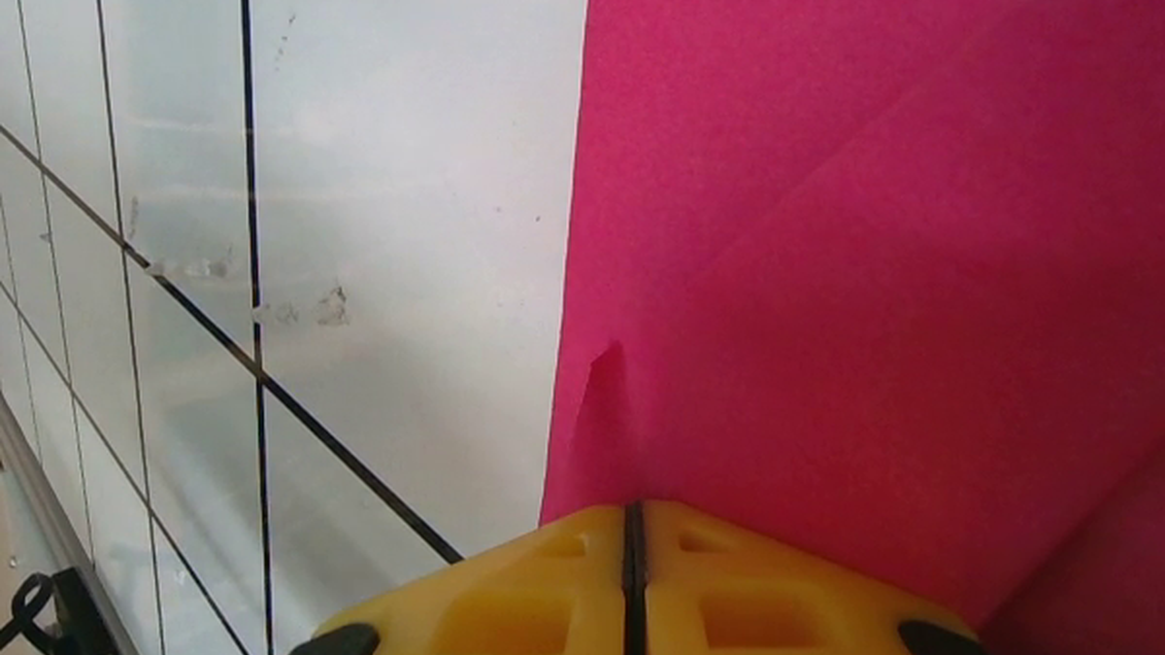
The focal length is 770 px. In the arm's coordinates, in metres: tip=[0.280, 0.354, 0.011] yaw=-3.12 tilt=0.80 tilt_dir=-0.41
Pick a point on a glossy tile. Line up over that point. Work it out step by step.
Glossy tile: pixel (416, 49)
Going straight down, the gripper lands at: (646, 539)
Error right in the picture ≈ -0.043 m
Error up in the picture ≈ 0.062 m
Picture right, in the arm's axes = (cos(yaw), sin(yaw)) = (cos(-3.12), sin(-3.12)) = (-1.000, -0.022)
Picture up, in the arm's axes = (-sin(yaw), cos(yaw)) = (0.022, -1.000)
Move = error right × picture right + error up × picture up = -0.043 × (-1.000, -0.022) + 0.062 × (0.022, -1.000) = (0.044, -0.061) m
New position = tip + move = (0.280, 0.354) + (0.044, -0.061) = (0.324, 0.293) m
Length of the move = √(0.044² + (-0.061)²) = 0.075 m
Already lined up (within 0.02 m)? 0.075 ≥ 0.02, so no
